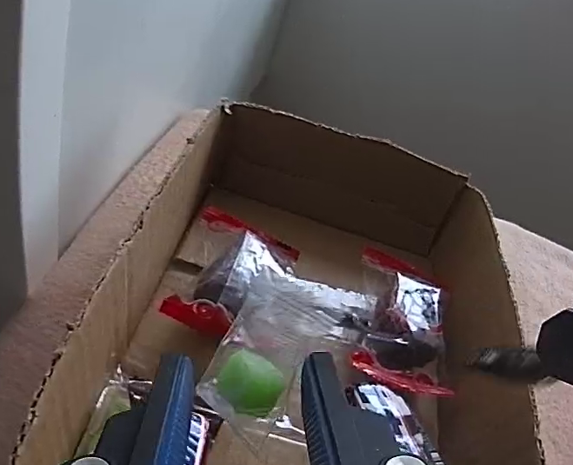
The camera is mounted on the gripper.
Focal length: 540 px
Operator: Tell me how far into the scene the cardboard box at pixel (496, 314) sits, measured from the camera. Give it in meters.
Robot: 0.242m
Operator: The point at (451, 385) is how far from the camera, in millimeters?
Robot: 250mm
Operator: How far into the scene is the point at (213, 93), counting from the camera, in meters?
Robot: 0.527m
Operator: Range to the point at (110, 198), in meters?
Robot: 0.318m
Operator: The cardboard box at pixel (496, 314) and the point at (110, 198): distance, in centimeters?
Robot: 23.1cm
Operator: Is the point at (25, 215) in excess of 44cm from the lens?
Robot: No
